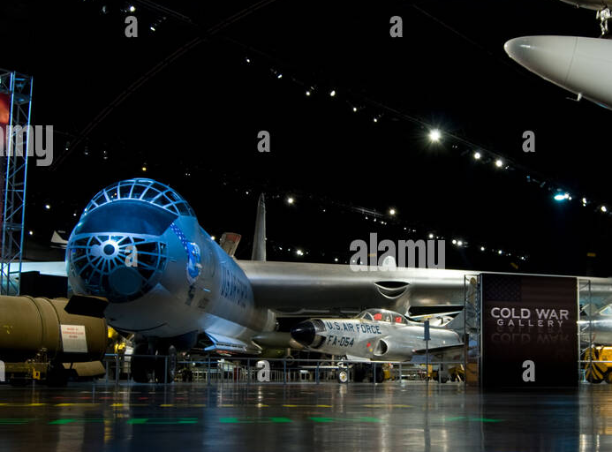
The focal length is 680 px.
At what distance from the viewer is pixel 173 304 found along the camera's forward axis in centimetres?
1480

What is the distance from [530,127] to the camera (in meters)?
28.4

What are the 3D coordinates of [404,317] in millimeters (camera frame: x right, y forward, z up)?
(4194, 28285, -3888)

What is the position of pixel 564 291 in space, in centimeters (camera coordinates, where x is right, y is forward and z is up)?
(731, 1834, -184)

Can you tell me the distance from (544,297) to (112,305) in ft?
36.6

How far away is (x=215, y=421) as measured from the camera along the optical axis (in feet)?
25.8

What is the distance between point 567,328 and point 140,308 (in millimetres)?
11413

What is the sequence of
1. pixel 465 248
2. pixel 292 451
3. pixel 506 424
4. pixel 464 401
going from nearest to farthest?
pixel 292 451, pixel 506 424, pixel 464 401, pixel 465 248

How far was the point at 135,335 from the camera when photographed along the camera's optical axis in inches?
749

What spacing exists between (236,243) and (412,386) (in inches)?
315

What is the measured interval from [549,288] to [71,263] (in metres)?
12.1

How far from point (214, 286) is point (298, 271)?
17.9 feet

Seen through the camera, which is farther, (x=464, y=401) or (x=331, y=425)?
(x=464, y=401)

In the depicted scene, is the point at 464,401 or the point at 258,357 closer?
the point at 464,401

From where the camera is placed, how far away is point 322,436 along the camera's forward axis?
19.9 ft

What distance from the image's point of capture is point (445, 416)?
8515 mm

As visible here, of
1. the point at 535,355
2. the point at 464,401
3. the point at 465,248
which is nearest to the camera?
the point at 464,401

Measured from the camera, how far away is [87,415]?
888 centimetres

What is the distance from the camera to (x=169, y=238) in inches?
570

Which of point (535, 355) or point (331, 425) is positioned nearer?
point (331, 425)

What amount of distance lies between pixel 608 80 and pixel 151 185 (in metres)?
10.5

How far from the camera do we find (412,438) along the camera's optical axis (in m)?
5.85

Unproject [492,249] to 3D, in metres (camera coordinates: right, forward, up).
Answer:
(13.70, 48.70, -1.70)
